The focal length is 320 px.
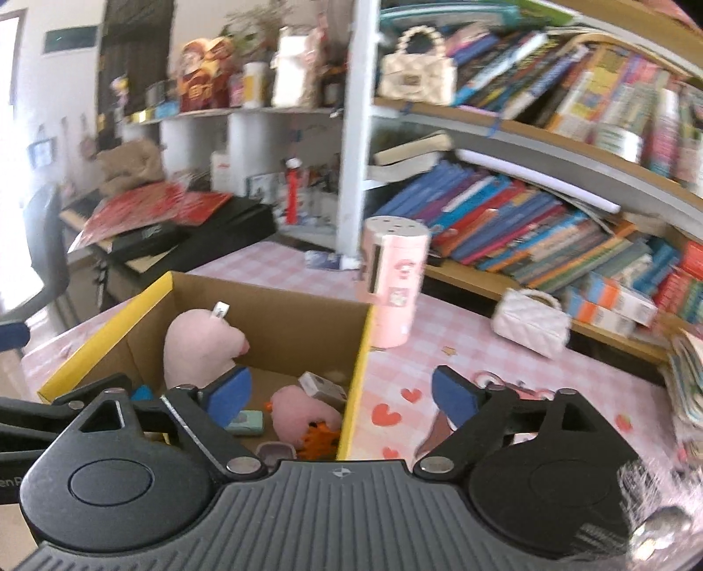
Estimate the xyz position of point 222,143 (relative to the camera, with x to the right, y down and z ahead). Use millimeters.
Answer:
(-449, -569, 1117)

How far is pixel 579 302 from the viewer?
1.499 feet

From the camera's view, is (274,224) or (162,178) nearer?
(274,224)

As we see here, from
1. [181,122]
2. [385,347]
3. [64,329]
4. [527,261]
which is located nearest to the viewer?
[385,347]

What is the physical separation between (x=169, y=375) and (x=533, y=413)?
308 millimetres

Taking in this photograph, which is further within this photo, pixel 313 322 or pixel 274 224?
pixel 274 224

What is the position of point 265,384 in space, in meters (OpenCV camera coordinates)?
(-0.085, 0.107, 0.361)

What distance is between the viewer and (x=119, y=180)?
90.1cm

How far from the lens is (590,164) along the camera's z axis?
1.409ft

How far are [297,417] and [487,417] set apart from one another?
0.727ft

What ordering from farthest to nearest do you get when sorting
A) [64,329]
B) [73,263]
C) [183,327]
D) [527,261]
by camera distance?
[73,263]
[64,329]
[527,261]
[183,327]

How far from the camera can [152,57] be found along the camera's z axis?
3.806 ft

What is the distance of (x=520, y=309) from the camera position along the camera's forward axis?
0.449m

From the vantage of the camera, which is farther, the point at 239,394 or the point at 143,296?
the point at 143,296

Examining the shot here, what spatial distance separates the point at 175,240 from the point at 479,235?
0.610 m

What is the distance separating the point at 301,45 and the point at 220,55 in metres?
0.431

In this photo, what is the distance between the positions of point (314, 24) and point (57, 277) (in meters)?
1.394

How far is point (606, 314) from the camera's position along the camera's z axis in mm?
430

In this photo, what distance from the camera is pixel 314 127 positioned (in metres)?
0.902

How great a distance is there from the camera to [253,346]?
363 mm

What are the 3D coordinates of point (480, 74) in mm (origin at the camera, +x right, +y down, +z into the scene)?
(238, -368, 427)

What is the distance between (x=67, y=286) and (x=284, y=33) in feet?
4.586

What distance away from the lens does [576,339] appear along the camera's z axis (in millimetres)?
474
